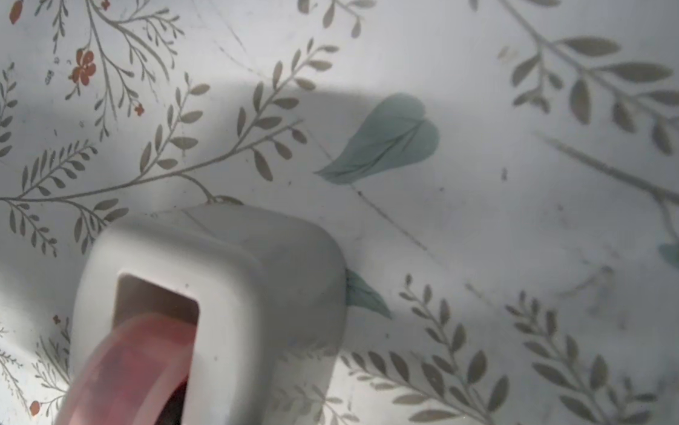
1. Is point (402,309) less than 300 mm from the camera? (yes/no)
Yes
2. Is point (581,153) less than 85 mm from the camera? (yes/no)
No
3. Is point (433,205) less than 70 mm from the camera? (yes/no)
No
